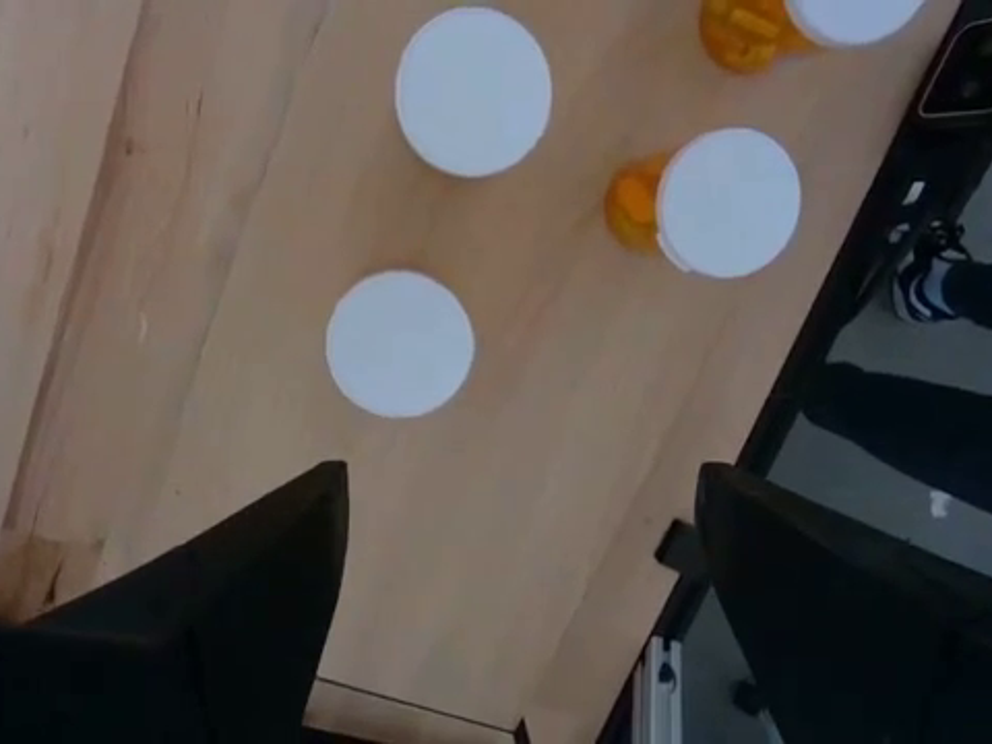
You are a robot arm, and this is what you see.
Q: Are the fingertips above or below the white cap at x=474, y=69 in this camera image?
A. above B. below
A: B
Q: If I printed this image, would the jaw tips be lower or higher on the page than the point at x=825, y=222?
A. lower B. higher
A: A
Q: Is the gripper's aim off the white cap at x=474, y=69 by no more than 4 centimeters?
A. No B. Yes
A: A
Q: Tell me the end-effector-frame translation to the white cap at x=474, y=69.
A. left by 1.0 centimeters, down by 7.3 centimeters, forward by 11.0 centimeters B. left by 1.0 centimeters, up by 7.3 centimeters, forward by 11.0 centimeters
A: B
